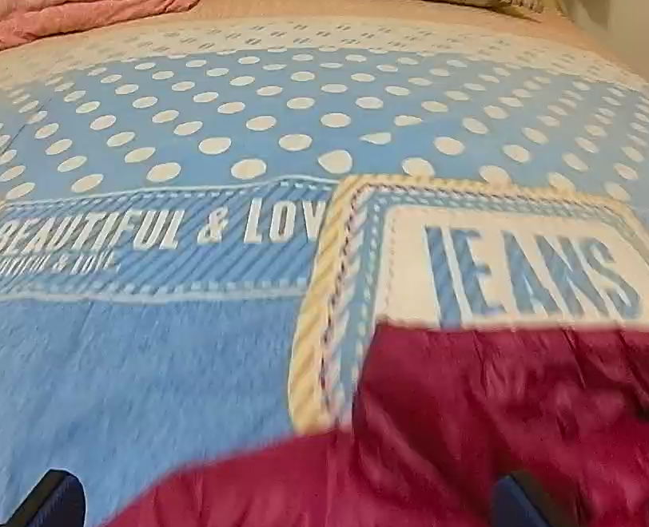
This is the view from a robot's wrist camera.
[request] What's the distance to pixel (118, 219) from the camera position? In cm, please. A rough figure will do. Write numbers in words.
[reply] Thirty-five centimetres.
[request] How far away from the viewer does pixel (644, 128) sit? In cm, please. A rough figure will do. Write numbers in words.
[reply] Fifty-seven centimetres.
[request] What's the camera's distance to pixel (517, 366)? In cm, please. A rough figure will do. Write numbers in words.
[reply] Twenty-four centimetres.
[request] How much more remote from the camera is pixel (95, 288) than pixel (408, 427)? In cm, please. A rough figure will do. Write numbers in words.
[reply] Eleven centimetres.
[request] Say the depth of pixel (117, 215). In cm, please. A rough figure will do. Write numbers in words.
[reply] Thirty-six centimetres.
